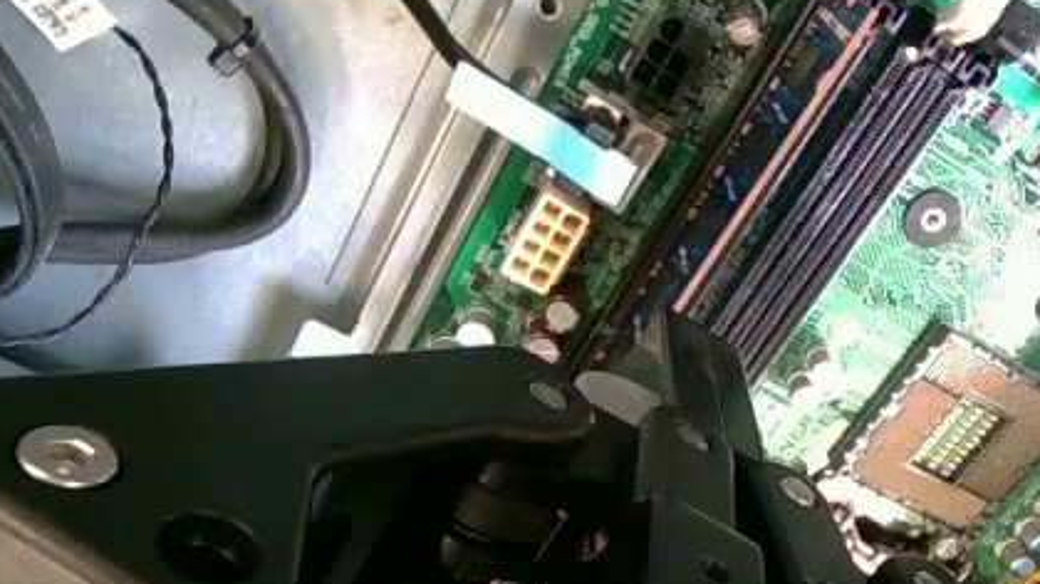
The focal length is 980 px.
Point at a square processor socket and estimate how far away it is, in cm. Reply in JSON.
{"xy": [964, 426], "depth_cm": 22.2}
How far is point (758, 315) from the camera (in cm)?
20.1
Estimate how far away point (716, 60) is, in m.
0.18
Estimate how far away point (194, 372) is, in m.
0.08
